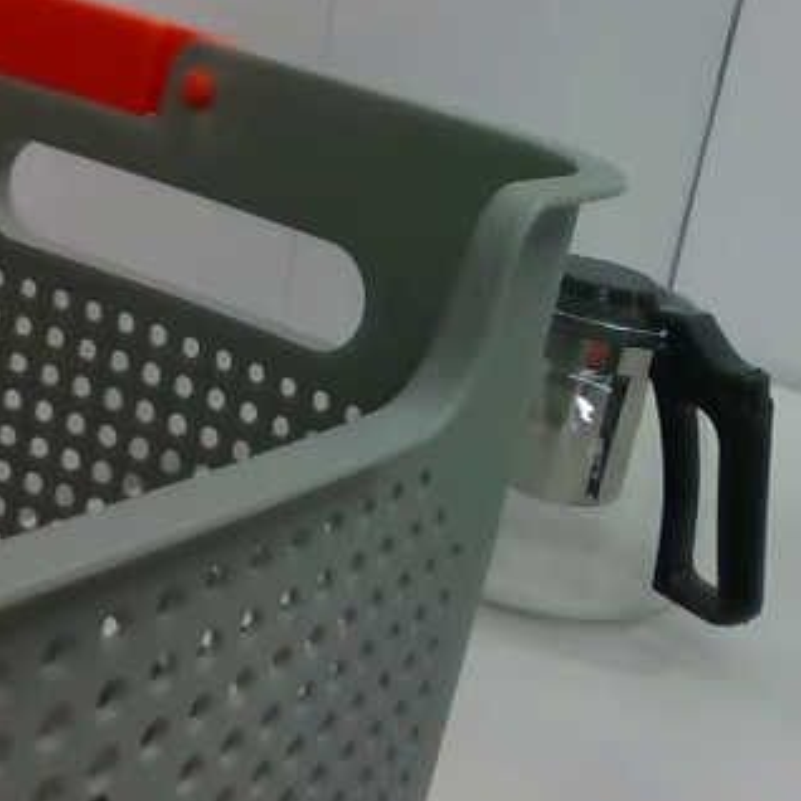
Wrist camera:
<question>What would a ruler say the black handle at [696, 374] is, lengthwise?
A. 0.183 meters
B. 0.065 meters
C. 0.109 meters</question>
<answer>C</answer>
